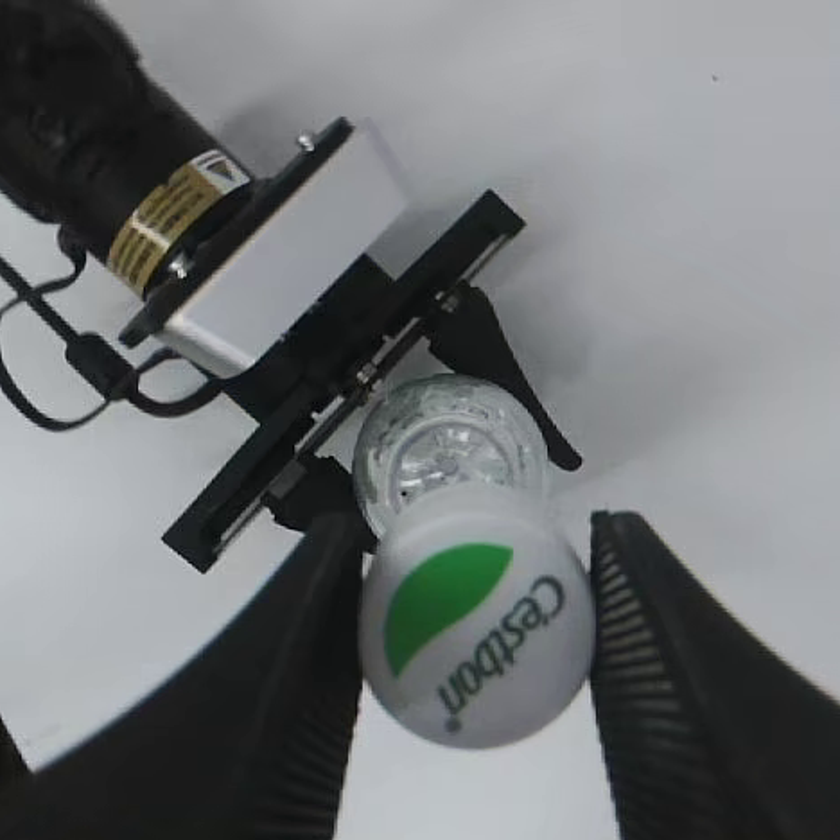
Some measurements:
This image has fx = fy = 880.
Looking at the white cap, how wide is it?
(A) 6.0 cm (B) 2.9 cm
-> (B)
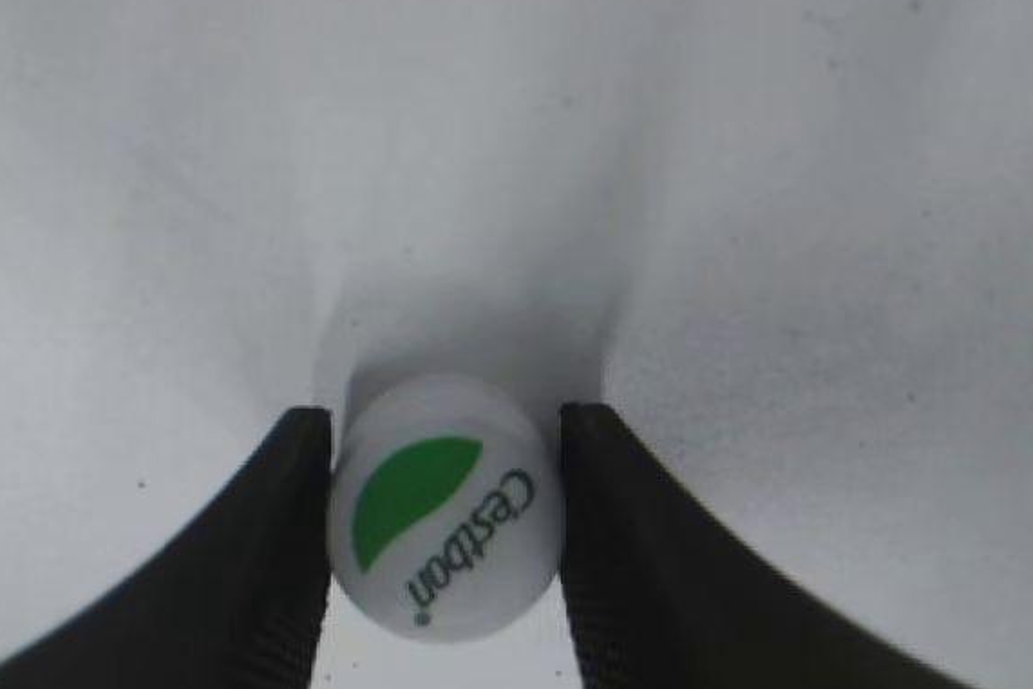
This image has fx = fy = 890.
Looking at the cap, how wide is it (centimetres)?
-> 2.8 cm
